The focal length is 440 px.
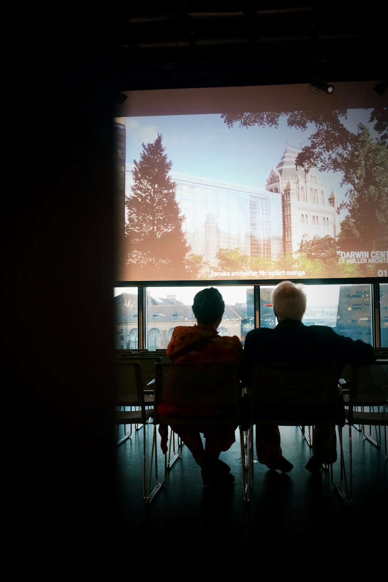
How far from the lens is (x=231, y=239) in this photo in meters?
6.57

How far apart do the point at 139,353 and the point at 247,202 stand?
10.2 ft

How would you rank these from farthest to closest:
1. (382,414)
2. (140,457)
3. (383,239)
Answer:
(383,239)
(140,457)
(382,414)

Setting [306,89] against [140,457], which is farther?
[306,89]

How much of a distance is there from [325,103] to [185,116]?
211 cm

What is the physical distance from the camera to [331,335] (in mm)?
2996

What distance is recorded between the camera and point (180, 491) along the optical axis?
2.94 metres

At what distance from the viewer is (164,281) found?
6746mm

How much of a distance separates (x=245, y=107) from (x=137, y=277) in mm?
3059

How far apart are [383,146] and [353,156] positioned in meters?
0.43

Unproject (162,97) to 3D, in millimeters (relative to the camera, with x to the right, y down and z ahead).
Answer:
(-478, -2960, 6688)

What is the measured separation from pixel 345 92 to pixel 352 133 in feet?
2.05

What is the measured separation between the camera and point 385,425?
294 centimetres

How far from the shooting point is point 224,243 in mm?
6574

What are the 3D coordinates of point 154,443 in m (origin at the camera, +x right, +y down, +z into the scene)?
(-0.27, 1.05, 3.02)

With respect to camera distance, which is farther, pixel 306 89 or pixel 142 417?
pixel 306 89

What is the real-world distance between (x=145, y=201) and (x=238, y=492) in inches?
188

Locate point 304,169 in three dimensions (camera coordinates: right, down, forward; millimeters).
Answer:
(1660, -1817, 6551)

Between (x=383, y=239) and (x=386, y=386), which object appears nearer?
(x=386, y=386)

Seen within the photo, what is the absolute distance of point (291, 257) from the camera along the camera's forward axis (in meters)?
6.53

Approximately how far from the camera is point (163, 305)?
7.10m

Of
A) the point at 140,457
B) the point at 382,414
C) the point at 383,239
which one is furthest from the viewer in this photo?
the point at 383,239

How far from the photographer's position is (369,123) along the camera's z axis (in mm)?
6441
